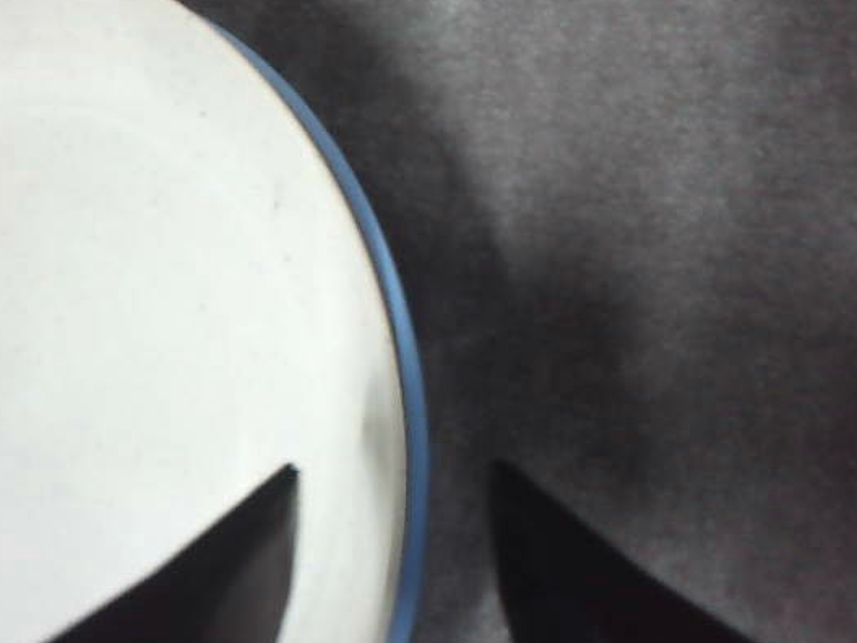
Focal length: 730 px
<question>Is the white plate at x=70, y=249 inside 20 centimeters of the manipulator's finger tips?</question>
<answer>yes</answer>
